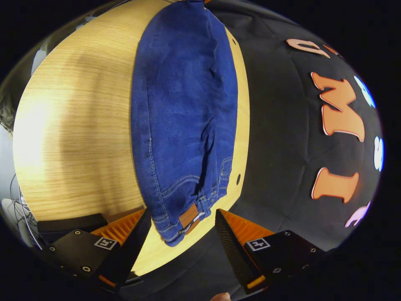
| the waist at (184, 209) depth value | 7.3 inches |
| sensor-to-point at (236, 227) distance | 3.8 inches |
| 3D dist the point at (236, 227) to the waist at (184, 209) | 4.2 inches |
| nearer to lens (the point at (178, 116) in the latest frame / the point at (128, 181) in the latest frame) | the point at (128, 181) in the latest frame |
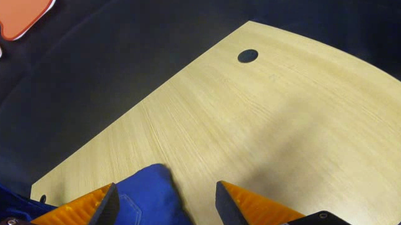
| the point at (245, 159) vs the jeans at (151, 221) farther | the point at (245, 159) |
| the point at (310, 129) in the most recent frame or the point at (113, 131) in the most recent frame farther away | the point at (113, 131) in the most recent frame |
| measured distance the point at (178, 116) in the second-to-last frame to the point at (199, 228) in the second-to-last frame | 11.4 inches |
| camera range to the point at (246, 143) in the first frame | 22.2 inches |
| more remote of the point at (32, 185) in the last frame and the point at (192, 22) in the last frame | the point at (32, 185) in the last frame |
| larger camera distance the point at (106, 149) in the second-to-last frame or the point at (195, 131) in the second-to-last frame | the point at (195, 131) in the second-to-last frame |
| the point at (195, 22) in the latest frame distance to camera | 18.9 inches |
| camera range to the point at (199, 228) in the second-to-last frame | 11.0 inches |
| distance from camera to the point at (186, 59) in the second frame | 21.6 inches |
